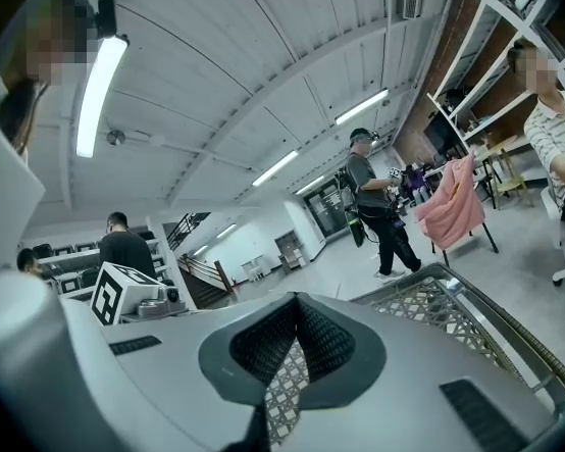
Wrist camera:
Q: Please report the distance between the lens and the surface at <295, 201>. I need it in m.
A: Estimated at 5.16 m.
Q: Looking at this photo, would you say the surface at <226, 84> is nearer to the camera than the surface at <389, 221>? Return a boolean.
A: False
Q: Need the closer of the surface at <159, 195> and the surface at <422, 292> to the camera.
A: That would be the surface at <422, 292>.
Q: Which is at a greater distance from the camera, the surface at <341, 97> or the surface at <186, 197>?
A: The surface at <186, 197> is deeper.
